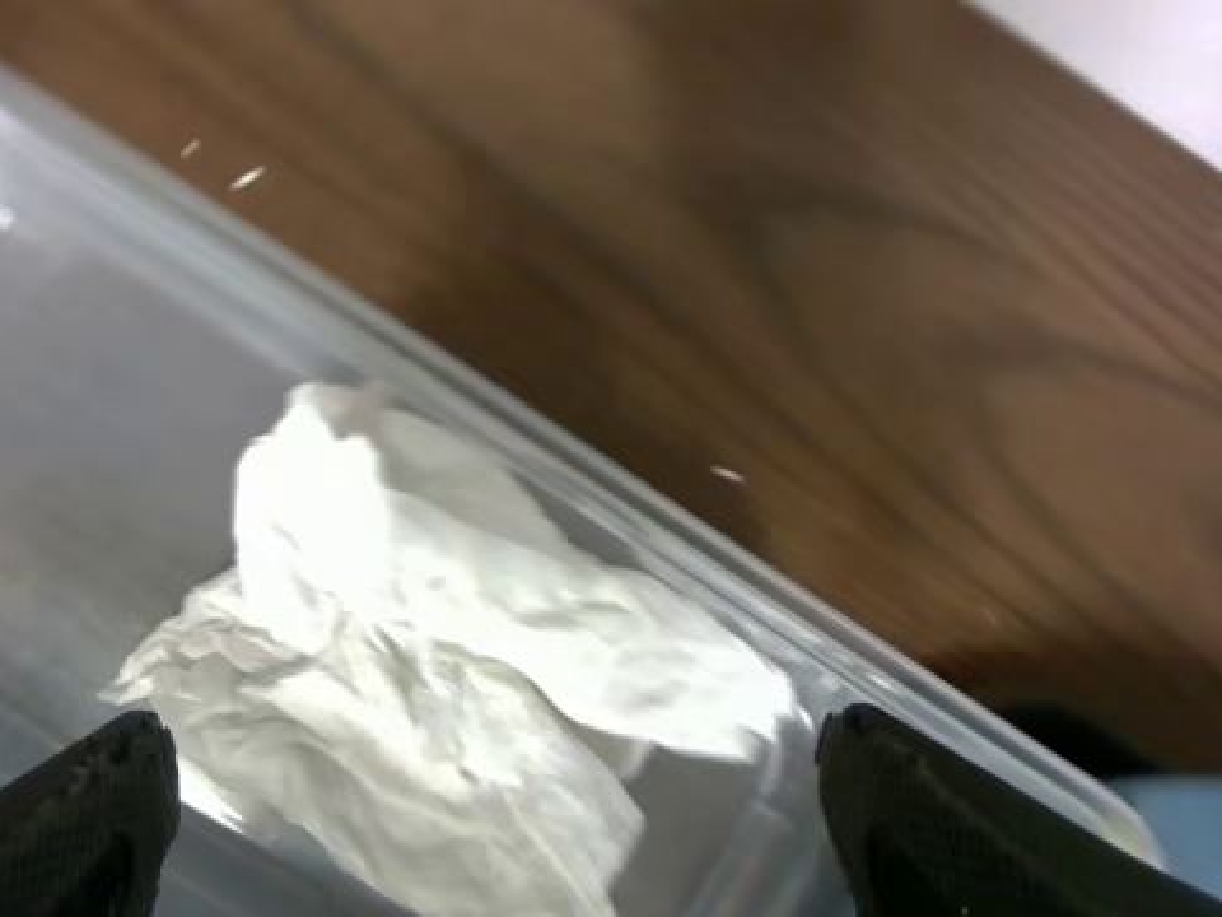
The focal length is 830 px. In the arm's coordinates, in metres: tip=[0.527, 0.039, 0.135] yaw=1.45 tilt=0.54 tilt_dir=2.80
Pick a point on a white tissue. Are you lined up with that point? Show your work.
White tissue: at (370, 678)
Spot straight below the gripper: (428, 623)
Error right in the image ≈ -0.014 m
Error up in the image ≈ -0.015 m
Image right, in the arm's axes = (cos(yaw), sin(yaw)) = (cos(1.45), sin(1.45)) = (0.121, 0.993)
Image up, in the arm's axes = (-sin(yaw), cos(yaw)) = (-0.993, 0.121)
Move = error right · image right + error up · image up = -0.014 · (0.121, 0.993) + (-0.015) · (-0.993, 0.121) = (0.013, -0.016) m
Goal = tip + move = (0.527, 0.039) + (0.013, -0.016) = (0.540, 0.023) m
Distance to move = √(0.013² + (-0.016)²) = 0.021 m
Lined up (within 0.02 m)? 0.021 ≥ 0.02, so no
